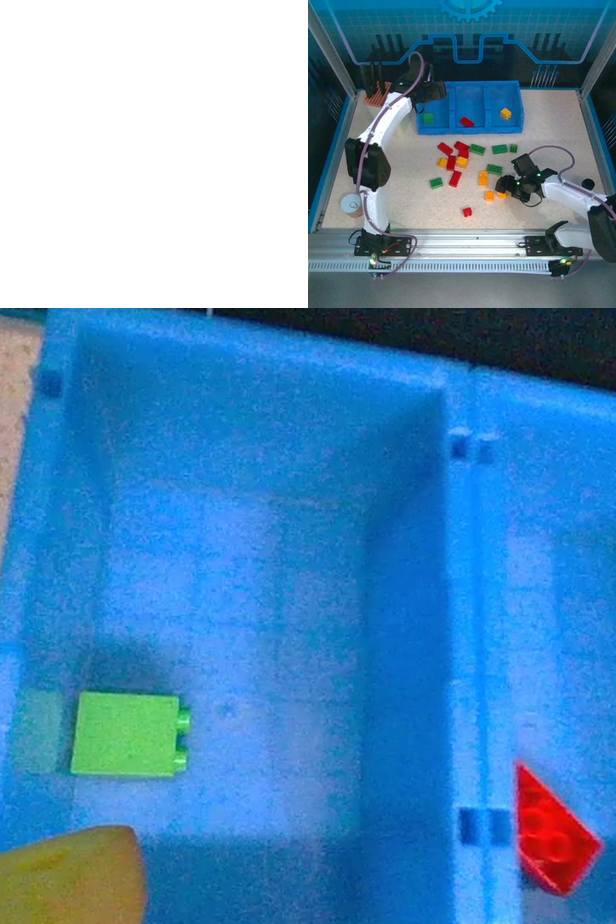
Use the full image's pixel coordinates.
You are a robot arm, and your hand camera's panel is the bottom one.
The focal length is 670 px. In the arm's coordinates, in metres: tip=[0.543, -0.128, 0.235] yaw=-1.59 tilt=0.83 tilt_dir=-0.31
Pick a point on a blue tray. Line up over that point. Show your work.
Blue tray: at (460, 638)
Spot straight below the gripper: (234, 842)
Gap right in the picture ≈ 0.061 m
Gap up in the picture ≈ 0.067 m
Picture right, in the arm's axes = (cos(yaw), sin(yaw)) = (cos(-1.59), sin(-1.59)) = (-0.019, -1.000)
Picture up, in the arm's axes = (-sin(yaw), cos(yaw)) = (1.000, -0.019)
Move = gap right · picture right + gap up · picture up = 0.061 · (-0.019, -1.000) + 0.067 · (1.000, -0.019) = (0.066, -0.062) m
Goal = tip + move = (0.543, -0.128) + (0.066, -0.062) = (0.609, -0.190) m
Distance to move = √(0.066² + (-0.062)²) = 0.091 m
Lined up before the move (within 0.02 m)? 0.091 ≥ 0.02, so no
